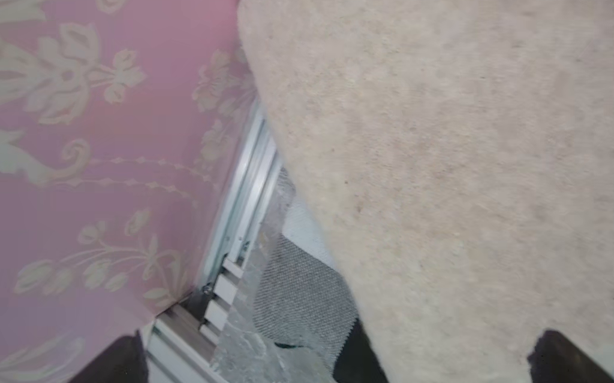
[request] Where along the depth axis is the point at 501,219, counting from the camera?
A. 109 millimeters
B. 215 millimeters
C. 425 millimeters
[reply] B
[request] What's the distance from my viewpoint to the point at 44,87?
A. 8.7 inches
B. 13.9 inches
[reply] A
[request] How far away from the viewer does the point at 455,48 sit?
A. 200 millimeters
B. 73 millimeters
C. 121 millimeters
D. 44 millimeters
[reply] A
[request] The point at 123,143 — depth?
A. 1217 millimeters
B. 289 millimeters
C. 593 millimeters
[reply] B
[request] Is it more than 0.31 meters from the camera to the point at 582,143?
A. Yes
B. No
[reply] B
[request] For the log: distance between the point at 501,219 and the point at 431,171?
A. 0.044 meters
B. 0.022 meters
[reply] A
